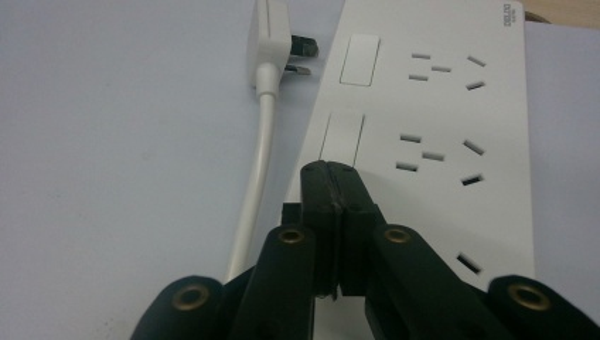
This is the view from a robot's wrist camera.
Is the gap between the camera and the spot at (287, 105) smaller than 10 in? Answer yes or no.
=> yes
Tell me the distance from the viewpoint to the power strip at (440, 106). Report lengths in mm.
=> 127 mm
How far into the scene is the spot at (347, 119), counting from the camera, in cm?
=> 12.9 cm
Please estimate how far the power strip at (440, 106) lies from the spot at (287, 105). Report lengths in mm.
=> 77 mm
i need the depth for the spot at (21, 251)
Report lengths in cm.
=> 14.9 cm
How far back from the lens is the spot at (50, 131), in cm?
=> 18.0 cm
